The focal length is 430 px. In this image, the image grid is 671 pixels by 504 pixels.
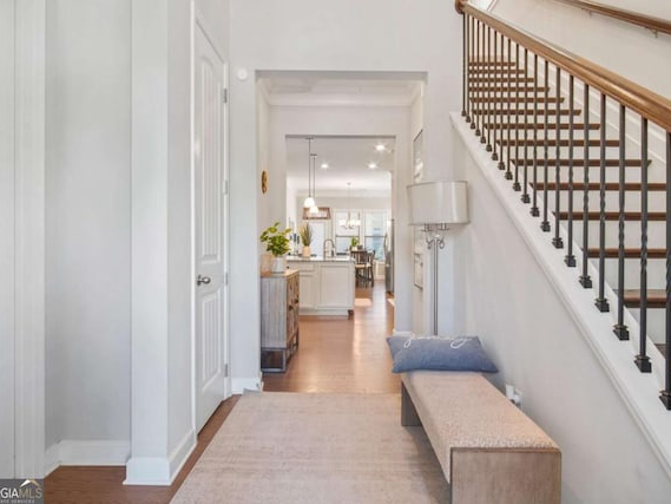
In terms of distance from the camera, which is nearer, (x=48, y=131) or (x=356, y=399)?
(x=48, y=131)

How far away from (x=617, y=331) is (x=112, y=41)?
2.65 meters

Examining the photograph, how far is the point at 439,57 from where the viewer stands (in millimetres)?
3288

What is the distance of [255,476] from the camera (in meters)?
2.10

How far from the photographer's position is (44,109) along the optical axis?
6.96 feet

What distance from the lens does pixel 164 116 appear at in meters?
2.05

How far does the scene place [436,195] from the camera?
2817 mm

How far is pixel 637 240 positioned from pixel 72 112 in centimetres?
303

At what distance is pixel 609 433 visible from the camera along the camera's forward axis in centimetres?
144

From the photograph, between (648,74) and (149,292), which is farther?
(648,74)

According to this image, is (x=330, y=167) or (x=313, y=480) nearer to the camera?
(x=313, y=480)

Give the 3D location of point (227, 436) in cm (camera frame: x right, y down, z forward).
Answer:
(-63, 107, 253)

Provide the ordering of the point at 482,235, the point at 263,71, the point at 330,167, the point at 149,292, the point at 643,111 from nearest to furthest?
1. the point at 643,111
2. the point at 149,292
3. the point at 482,235
4. the point at 263,71
5. the point at 330,167

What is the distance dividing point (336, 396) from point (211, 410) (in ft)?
2.94

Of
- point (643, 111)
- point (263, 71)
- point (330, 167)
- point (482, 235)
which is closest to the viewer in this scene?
point (643, 111)

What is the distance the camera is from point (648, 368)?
1.35m

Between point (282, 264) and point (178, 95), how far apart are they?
6.88 ft

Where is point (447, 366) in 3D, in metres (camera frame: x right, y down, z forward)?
(0.59, 0.60, 2.26)

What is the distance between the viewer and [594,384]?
152 centimetres

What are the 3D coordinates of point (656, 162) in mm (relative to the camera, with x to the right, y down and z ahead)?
(2048, -572, 2696)

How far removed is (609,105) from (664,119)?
8.31 feet

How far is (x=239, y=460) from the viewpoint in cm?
224

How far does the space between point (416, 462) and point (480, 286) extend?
1164 millimetres
